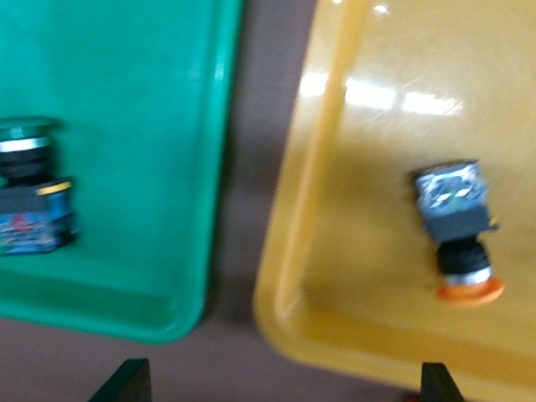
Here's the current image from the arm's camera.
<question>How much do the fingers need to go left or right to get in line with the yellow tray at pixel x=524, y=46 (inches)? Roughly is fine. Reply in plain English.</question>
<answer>Looks like 5 inches right.</answer>
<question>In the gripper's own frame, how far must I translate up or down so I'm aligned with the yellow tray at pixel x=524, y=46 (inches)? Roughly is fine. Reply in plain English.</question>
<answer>It's 5 inches up in the gripper's frame.</answer>
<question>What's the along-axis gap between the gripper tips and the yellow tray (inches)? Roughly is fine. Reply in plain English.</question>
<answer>4 inches or so.</answer>
